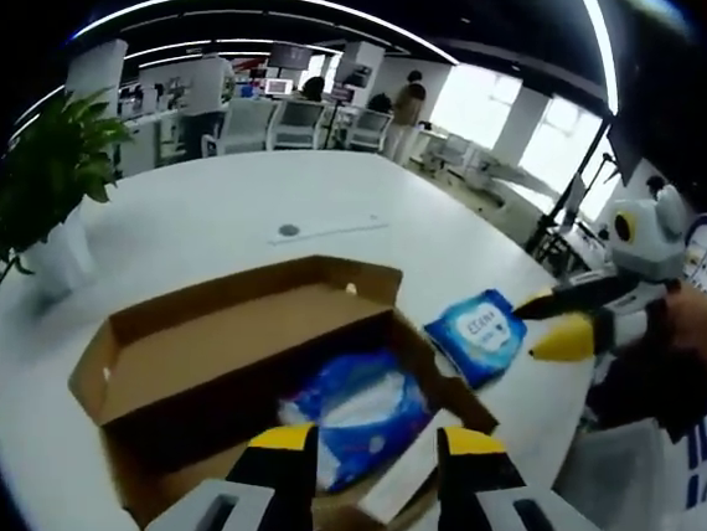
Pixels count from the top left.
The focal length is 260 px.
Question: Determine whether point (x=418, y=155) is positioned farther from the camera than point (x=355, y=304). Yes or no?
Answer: Yes.

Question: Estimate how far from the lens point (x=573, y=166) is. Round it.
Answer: Around 3.0 m.

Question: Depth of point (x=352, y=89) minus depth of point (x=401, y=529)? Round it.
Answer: Around 2.9 m.

